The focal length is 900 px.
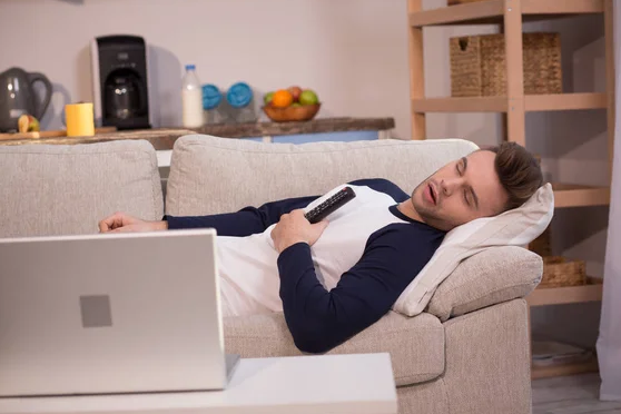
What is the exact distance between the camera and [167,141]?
3.10 metres

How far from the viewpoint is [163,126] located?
424 centimetres

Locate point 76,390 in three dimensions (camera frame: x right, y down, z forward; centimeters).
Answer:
(-32, 25, 124)

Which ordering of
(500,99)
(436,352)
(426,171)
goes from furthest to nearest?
(500,99) > (426,171) > (436,352)

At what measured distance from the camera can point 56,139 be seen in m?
3.14

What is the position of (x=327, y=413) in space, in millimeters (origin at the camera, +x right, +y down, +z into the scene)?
(22, 269, 1180)

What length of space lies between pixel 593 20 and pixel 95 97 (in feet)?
6.97

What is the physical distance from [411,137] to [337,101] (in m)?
0.43

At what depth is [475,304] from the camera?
2063 mm

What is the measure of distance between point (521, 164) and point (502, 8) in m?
1.23

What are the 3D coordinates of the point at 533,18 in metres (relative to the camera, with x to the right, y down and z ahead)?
(0.86, -0.73, 3.49)

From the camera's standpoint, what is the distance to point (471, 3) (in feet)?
10.7

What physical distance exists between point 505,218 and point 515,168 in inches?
4.7

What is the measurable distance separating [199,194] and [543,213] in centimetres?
92

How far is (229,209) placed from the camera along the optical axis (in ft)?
8.08

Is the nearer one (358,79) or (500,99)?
(500,99)

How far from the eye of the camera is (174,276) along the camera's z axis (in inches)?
47.5

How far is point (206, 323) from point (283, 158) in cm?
135

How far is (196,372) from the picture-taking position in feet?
4.02

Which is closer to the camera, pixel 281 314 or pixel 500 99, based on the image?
pixel 281 314

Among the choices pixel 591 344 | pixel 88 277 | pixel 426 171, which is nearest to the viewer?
pixel 88 277

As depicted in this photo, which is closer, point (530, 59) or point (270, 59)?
point (530, 59)

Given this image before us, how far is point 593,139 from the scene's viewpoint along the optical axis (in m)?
3.74
